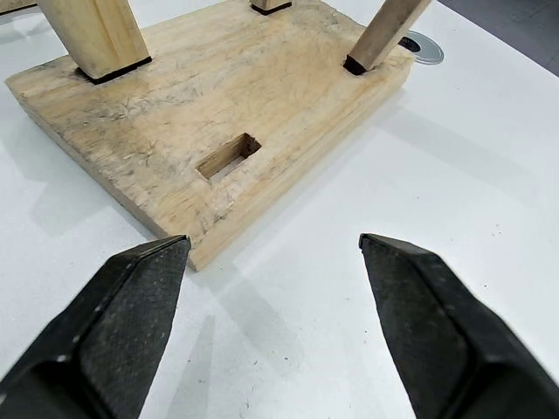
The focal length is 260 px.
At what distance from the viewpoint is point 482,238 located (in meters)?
0.170

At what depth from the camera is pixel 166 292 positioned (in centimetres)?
8.4

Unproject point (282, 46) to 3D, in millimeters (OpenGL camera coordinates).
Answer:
(5, 128, -190)

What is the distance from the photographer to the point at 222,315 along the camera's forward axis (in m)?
0.127

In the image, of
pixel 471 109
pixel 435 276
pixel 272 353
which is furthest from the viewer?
pixel 471 109

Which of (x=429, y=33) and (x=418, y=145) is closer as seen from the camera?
(x=418, y=145)

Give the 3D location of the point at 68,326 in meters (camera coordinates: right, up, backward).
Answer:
(-0.041, -0.020, -0.053)

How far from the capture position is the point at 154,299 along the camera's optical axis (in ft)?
0.248

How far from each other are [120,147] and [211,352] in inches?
4.32

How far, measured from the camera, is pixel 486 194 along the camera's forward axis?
188 mm

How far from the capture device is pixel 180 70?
0.165 m

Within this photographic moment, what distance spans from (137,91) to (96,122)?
3.0 centimetres

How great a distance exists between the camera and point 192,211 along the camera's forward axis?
0.122 meters

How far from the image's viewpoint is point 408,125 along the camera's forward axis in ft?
0.682

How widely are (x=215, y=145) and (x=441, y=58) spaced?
0.837 ft

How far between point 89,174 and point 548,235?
11.58 inches

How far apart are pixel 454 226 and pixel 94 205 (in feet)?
0.701

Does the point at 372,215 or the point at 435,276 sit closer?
the point at 435,276

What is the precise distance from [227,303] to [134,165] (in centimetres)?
8.2

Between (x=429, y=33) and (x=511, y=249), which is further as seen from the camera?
(x=429, y=33)

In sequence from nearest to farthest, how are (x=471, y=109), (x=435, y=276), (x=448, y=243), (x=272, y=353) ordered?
(x=435, y=276)
(x=272, y=353)
(x=448, y=243)
(x=471, y=109)

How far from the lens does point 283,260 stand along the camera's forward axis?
0.143 m

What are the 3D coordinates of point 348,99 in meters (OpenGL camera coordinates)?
(0.047, 0.083, -0.172)
